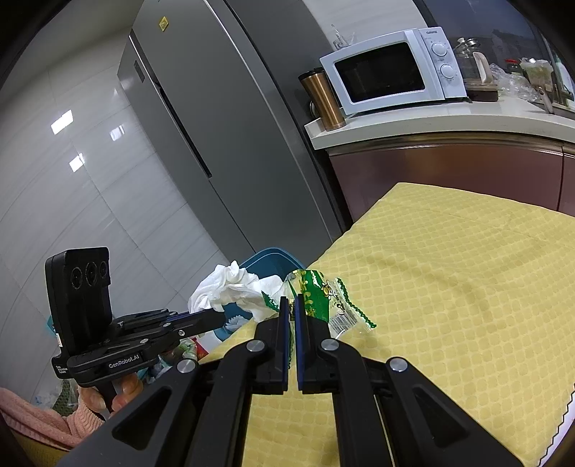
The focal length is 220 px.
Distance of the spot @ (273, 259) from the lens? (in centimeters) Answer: roughly 49.6 cm
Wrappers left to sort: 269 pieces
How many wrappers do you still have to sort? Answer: I still have 269 pieces to sort.
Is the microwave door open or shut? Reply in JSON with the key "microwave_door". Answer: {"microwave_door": "shut"}
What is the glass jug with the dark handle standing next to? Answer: It is standing next to the microwave, on the counter.
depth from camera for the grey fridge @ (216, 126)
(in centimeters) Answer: roughly 66.2 cm
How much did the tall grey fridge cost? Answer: I can't tell what the fridge cost from this photo.
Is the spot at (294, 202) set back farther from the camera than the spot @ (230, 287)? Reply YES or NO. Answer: YES
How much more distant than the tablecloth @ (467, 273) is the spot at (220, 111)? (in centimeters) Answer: roughly 43.0 cm
